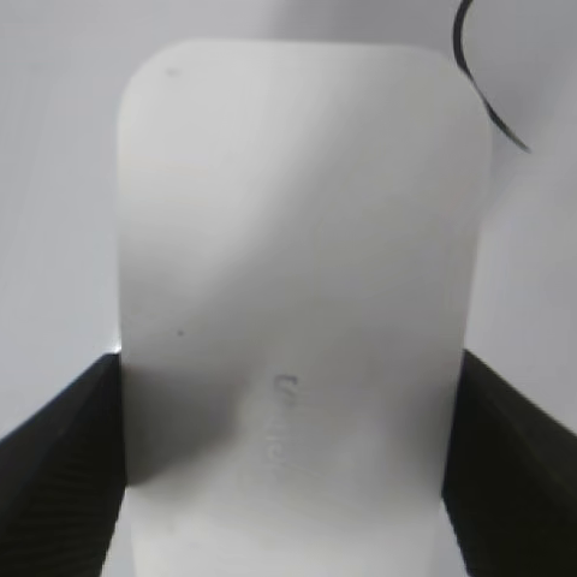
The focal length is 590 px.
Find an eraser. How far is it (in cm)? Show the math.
Position in the image: (298, 301)
Endpoints: (120, 308), (467, 308)
Size in pixels = 467 - 120 = 347 px
Actual size ≈ 5.9 cm
Distance = focal length * actual size / size in pixels = 590 * 5.9 / 347 = 10.0 cm
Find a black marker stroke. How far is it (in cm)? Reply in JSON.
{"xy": [459, 36], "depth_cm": 21.2}
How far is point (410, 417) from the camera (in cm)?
10.4
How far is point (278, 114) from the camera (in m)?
0.093
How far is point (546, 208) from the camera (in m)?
0.225
